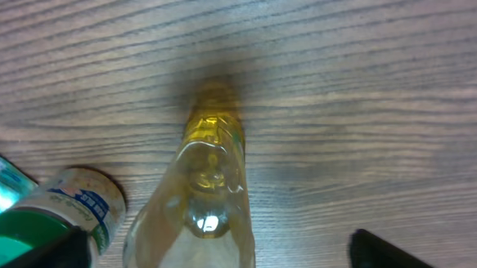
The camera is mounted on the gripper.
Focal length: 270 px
In a list sorted by increasing x-coordinate, would an object exactly at the image centre come before or after the teal packet at (0,185)?
after
Would the teal packet at (0,185) be left of centre in a horizontally flipped copy of this image?
no
Is it correct to say that the teal packet at (0,185) sits nearer to the camera than the yellow bottle at (192,194)?
no
